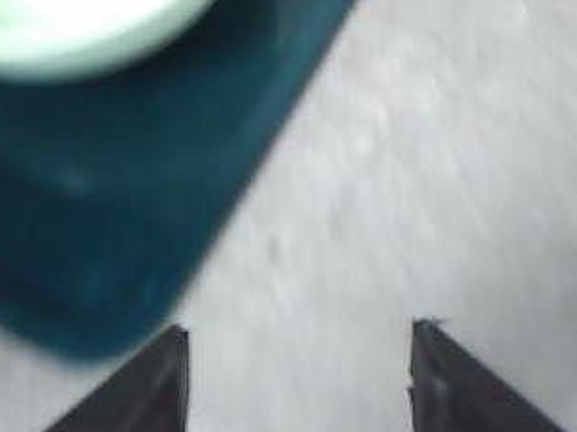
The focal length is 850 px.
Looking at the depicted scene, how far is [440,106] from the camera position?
0.283 m

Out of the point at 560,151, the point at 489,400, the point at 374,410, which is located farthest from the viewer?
the point at 560,151

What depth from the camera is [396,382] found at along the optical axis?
25.8 centimetres

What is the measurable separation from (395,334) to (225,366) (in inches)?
2.05

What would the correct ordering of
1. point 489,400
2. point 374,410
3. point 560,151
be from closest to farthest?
1. point 489,400
2. point 374,410
3. point 560,151

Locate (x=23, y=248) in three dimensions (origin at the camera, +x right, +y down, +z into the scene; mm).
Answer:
(-83, 10, 269)

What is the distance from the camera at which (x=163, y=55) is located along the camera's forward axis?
0.947 ft

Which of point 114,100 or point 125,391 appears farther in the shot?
point 114,100

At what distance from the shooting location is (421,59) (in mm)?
288

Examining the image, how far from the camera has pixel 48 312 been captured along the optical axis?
0.262 m

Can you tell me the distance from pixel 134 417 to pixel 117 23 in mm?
145

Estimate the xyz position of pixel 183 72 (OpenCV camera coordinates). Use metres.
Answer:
(-0.035, -0.049, 0.286)

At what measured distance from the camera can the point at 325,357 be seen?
26.1cm

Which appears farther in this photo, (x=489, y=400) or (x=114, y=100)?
(x=114, y=100)

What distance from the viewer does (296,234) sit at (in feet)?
0.892

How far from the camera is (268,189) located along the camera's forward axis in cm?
27.7

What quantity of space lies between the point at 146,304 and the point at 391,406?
0.079m

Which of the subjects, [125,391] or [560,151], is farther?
[560,151]

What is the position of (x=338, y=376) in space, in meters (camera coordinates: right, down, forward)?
(0.015, 0.048, 0.259)

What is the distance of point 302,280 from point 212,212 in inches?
1.39

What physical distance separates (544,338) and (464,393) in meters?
0.168

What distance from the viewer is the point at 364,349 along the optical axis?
26.1 centimetres

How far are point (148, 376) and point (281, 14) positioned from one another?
20.4 cm
